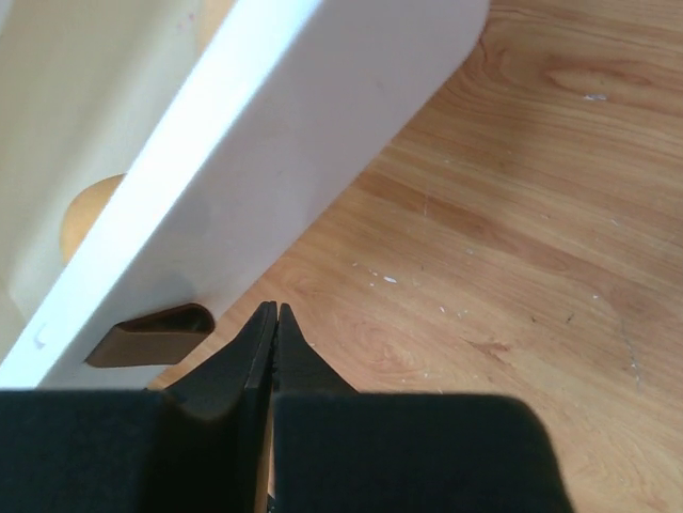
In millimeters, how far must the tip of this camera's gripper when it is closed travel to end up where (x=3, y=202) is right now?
167

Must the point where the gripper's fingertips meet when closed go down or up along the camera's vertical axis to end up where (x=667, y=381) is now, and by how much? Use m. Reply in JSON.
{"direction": "down", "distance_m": 0.045}

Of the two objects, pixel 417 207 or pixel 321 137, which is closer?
pixel 321 137

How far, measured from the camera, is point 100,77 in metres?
0.178

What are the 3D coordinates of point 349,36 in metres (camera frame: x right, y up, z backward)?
(0.001, 0.040, -0.084)

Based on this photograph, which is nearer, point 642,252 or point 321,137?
point 321,137

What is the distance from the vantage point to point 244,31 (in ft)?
0.242

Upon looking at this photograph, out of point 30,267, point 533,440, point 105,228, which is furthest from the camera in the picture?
point 30,267

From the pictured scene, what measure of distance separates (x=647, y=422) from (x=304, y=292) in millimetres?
214

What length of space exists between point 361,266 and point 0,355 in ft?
0.705

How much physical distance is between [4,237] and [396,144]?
0.759 feet

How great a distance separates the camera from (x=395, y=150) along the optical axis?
0.300 meters

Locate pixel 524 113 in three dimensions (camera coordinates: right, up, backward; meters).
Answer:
(0.101, 0.080, -0.267)

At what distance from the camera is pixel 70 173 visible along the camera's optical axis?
7.80 inches

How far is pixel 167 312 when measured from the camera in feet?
0.438

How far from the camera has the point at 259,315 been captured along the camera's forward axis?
0.128 meters

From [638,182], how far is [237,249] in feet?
0.718

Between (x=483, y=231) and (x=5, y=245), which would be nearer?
(x=5, y=245)

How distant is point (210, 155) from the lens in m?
0.083

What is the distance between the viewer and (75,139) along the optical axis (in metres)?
0.192

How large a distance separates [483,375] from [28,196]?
27.3 cm

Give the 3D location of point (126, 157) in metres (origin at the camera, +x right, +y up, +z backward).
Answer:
(-0.092, 0.042, -0.187)

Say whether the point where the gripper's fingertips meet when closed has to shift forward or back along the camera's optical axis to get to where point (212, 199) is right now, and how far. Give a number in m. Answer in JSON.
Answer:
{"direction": "back", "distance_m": 0.051}

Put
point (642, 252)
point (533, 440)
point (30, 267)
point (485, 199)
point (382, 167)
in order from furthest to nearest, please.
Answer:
point (382, 167) → point (485, 199) → point (642, 252) → point (30, 267) → point (533, 440)

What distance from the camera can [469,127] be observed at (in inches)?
11.02

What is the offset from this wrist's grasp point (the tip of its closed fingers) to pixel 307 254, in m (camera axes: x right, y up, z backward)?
(-0.004, 0.020, -0.187)

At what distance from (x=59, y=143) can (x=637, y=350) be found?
30.6 centimetres
